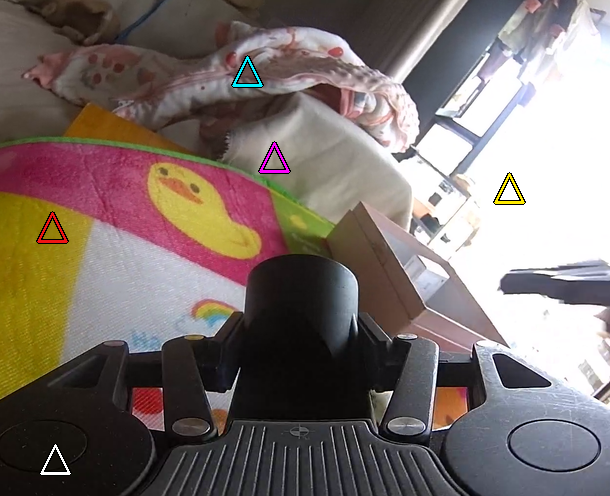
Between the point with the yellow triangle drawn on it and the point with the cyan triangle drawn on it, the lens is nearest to the point with the cyan triangle drawn on it.
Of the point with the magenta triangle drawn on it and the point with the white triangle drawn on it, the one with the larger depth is the point with the magenta triangle drawn on it.
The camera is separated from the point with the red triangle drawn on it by 175 millimetres.
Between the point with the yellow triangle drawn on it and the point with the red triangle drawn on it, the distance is 2809 millimetres.
